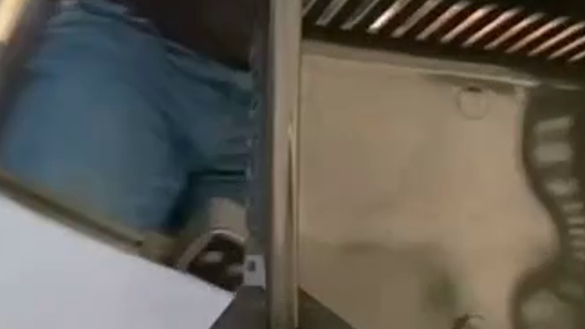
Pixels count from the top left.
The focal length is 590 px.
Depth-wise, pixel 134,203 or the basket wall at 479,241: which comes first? basket wall at 479,241
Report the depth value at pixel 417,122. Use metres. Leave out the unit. 0.215
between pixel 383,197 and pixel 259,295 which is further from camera pixel 383,197
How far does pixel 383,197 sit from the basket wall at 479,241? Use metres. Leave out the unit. 0.042
